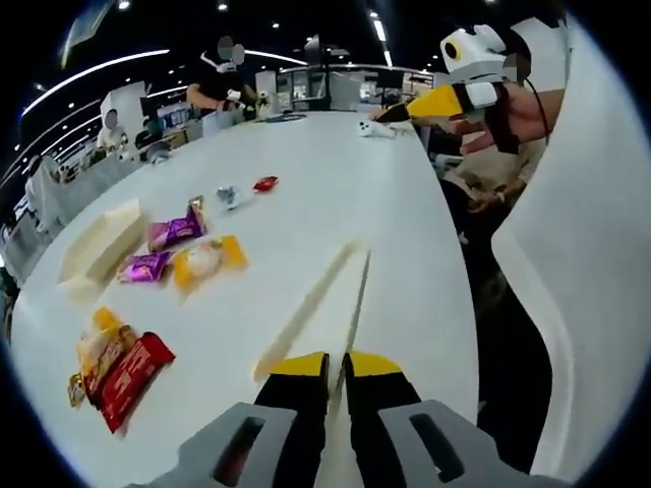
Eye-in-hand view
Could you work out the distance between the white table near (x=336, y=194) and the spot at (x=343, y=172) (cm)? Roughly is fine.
approx. 9 cm
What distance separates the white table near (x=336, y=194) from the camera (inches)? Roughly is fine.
approx. 11 in
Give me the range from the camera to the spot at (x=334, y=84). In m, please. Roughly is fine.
approx. 4.43 m
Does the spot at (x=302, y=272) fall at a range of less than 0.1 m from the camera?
no
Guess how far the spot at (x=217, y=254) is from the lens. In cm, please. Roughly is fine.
approx. 18 cm
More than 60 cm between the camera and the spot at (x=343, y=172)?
no
